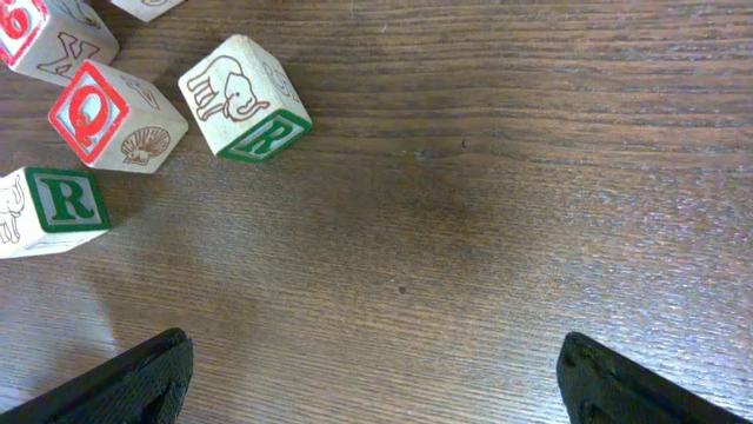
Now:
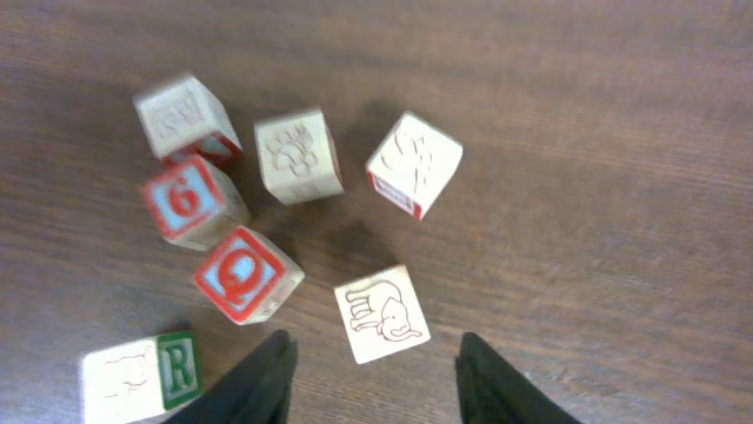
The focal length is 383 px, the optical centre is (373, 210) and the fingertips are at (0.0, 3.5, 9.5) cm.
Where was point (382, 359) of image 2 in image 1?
[262, 166]
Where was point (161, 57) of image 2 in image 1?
out of view
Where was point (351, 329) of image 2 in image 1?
[199, 120]
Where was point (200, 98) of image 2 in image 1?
out of view
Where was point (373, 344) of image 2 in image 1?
[223, 130]
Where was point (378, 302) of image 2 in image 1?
[219, 82]
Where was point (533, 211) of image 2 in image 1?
out of view
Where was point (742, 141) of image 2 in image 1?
out of view
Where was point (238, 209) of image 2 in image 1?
[92, 31]
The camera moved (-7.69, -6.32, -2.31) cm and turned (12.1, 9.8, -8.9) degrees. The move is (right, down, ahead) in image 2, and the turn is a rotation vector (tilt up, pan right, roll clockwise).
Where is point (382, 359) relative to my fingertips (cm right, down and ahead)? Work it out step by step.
Same point in image 1: (262, 166)
Lens distortion: small
Corrected for the turn = (262, 166) rotated by (-12.1, -9.8, 8.9) degrees = (190, 224)
Shift in x = 190 - 382 = -192 px
Pixels from centre = 190 - 373 = -183 px
Depth = (focal length × move right - pixels from centre × move ahead) / shift = (383 × (-7.69) - (-183) × (-2.31)) / (-192) = (-2945.27 - 422.73) / (-192) = -3368 / (-192) = 17.5 cm
Right of the camera = (x - centre x) × depth / focal length = (382 - 373) × 17.5 / 383 = 0.4 cm
Down from the camera = (y - centre y) × depth / focal length = (359 - 210) × 17.5 / 383 = 6.8 cm
Offset = (right, down, depth) - fingertips = (0.4, 6.8, 17.5) - (0.0, 3.5, 9.5) = (0.4, 3.3, 8.0) cm
Would the fingertips close on that exact spot? no
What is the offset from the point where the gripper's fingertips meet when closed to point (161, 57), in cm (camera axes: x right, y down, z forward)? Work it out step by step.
Same point in image 1: out of view, so can't triangulate
Estimated depth ≈ 22.1 cm
Right of the camera ≈ -12.3 cm
Down from the camera ≈ -9.0 cm
Offset = (right, down, depth) - fingertips = (-12.3, -9.0, 22.1) - (0.0, 3.5, 9.5) = (-12.3, -12.5, 12.6) cm
Would the fingertips close on that exact spot? no
